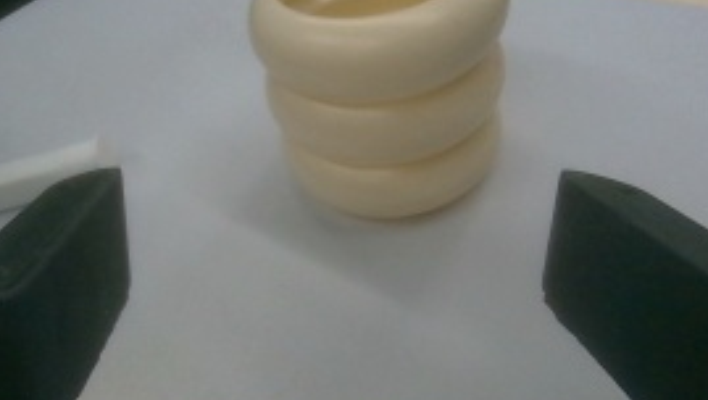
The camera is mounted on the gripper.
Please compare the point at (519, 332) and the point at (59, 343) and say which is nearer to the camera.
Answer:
the point at (59, 343)
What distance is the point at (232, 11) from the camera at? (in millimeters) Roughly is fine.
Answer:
412 mm
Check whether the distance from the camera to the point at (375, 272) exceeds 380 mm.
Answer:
no
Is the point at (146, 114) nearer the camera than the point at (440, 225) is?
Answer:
no
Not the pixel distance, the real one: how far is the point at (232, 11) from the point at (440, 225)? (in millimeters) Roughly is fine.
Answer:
248 mm
